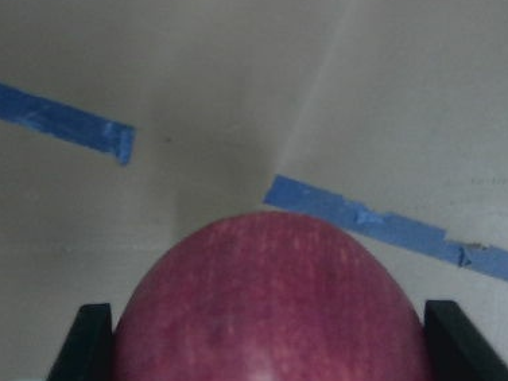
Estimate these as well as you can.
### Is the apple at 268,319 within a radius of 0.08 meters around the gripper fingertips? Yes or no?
yes

